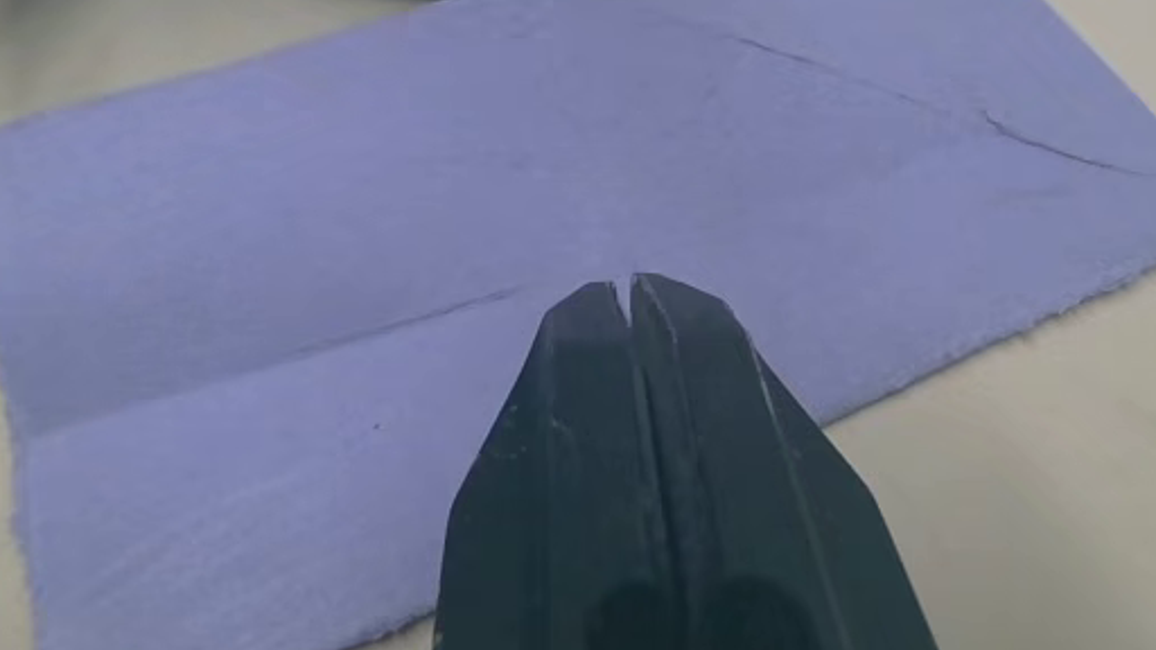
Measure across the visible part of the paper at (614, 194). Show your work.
True size ≈ 15.6 cm
Edge pixels: (18, 457), (1045, 5)
Apparent size = √((1045 - 18)² + (457 - 5)²) = 1122 px
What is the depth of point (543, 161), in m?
0.12
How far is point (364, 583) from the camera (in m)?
0.09
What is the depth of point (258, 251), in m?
0.11
